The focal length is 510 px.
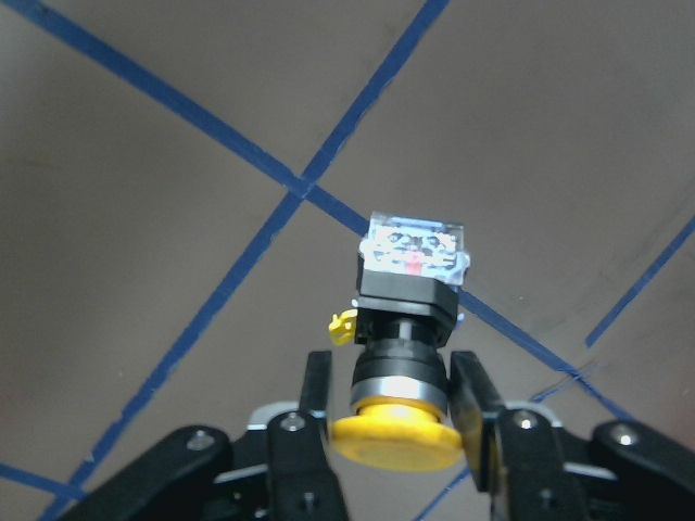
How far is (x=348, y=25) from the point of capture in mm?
247

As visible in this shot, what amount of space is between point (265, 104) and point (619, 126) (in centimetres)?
21.1

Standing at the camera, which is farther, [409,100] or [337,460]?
[337,460]

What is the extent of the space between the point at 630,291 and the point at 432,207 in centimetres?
17.2

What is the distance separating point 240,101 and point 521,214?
0.178m

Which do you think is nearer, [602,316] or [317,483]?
[317,483]

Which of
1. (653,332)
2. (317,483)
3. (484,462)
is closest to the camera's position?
(317,483)

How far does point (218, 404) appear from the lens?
310 millimetres

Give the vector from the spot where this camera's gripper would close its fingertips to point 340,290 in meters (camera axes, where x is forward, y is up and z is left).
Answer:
(0.142, 0.020, 0.021)

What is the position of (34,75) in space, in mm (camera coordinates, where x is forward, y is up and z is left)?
(222, 81, 142)

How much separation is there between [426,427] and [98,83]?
8.16 inches

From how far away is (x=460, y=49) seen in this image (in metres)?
0.265

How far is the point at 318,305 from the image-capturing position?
30.1 cm

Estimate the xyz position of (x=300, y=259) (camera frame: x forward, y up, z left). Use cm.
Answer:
(28.7, -0.1, 3.2)

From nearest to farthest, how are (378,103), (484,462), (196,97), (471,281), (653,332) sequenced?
(484,462) < (196,97) < (378,103) < (471,281) < (653,332)

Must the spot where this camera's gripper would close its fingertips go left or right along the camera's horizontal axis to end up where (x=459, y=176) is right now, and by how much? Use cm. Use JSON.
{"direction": "right", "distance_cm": 4.8}

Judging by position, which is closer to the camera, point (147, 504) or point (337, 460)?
point (147, 504)

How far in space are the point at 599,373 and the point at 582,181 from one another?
159 millimetres

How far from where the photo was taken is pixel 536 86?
0.930 ft

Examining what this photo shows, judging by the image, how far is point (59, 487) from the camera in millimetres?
304

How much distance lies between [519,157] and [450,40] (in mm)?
80

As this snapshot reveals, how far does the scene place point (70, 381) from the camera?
28.0 cm

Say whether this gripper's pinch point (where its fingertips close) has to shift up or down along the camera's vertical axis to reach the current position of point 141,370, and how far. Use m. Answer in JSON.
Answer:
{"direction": "down", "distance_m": 0.025}

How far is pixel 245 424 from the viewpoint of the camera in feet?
1.050

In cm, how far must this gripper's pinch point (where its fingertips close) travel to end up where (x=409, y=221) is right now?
5.2

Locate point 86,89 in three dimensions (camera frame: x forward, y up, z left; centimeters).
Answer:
(22.9, 7.7, 12.2)

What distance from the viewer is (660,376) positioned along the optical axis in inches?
15.93
